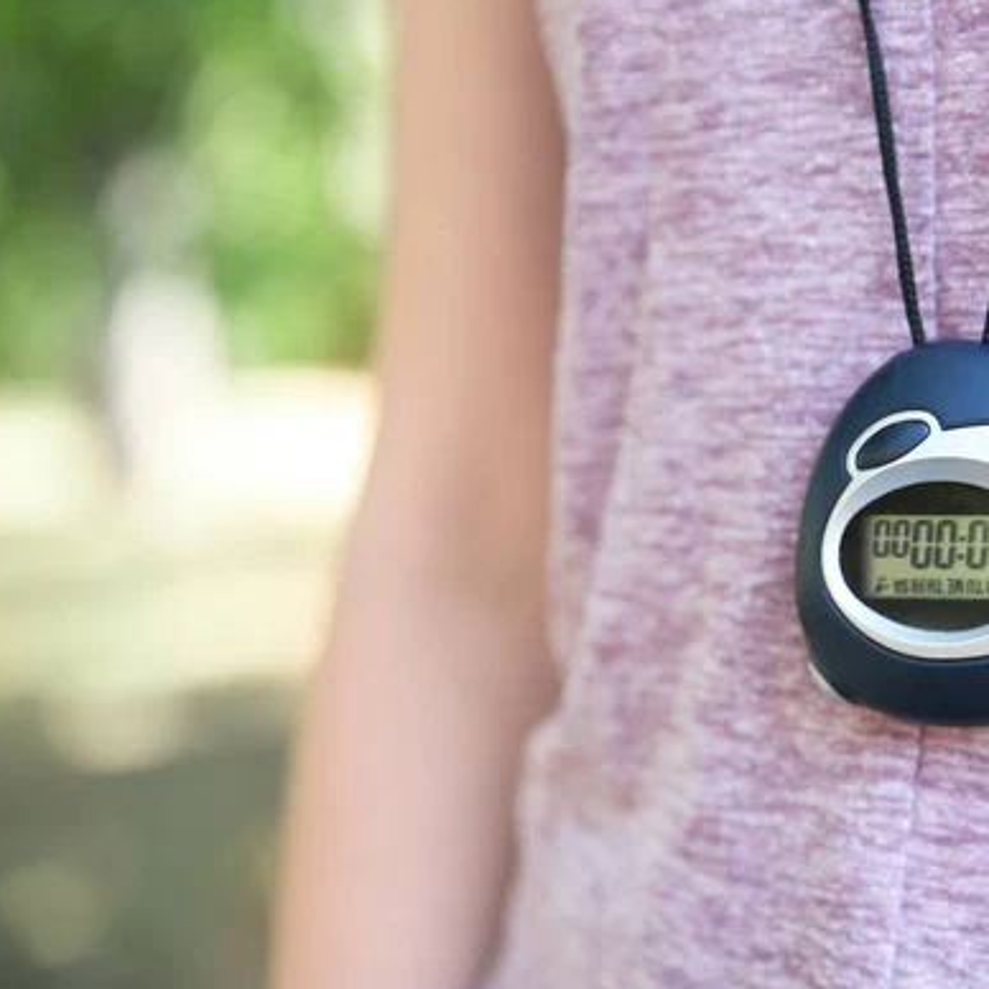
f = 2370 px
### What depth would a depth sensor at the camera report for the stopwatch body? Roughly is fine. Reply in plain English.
From the look of it, the stopwatch body is 392 millimeters from the camera.

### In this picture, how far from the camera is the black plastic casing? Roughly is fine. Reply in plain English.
The distance from the camera to the black plastic casing is 391 millimeters.

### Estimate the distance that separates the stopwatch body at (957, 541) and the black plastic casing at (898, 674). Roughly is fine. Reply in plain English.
Going straight from the stopwatch body at (957, 541) to the black plastic casing at (898, 674) covers 24 millimeters.

